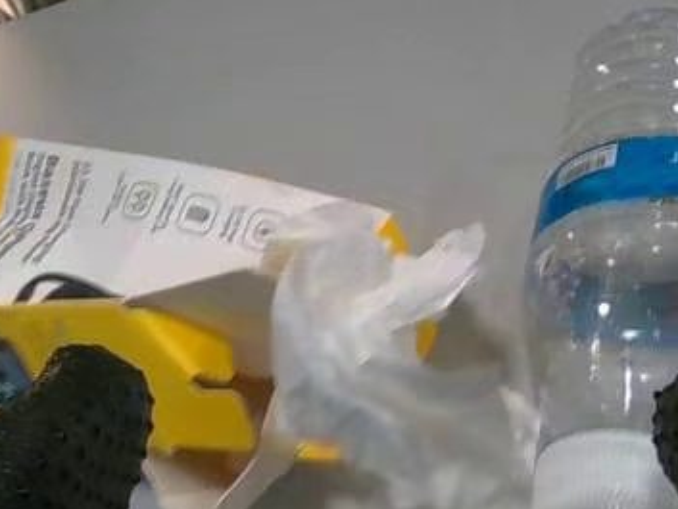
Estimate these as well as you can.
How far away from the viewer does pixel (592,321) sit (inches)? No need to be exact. 7 in
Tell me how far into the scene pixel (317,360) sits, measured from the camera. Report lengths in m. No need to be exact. 0.15 m
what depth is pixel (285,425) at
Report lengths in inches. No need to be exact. 6 in
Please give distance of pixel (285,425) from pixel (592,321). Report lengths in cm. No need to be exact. 7 cm
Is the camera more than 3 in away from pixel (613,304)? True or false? true
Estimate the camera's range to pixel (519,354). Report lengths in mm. 188 mm
